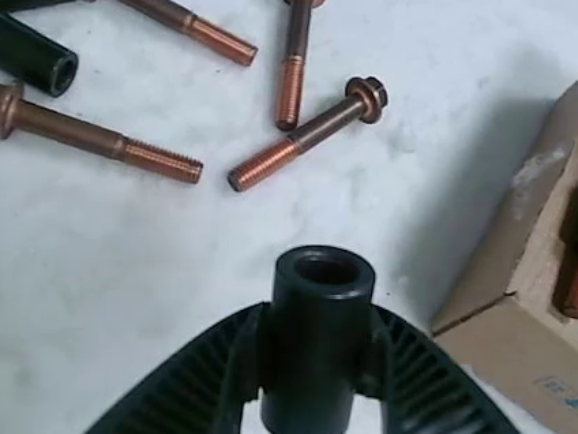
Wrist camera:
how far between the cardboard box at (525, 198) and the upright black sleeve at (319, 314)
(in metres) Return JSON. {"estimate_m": 0.128}
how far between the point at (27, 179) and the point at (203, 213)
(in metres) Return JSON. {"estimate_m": 0.058}
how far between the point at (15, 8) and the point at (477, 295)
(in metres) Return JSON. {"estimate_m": 0.190}
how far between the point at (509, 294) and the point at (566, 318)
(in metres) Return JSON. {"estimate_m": 0.074}
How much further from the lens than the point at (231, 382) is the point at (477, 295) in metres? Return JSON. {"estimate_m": 0.097}
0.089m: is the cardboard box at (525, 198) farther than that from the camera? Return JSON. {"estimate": true}
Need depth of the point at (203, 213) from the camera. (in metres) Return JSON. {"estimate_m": 0.219}
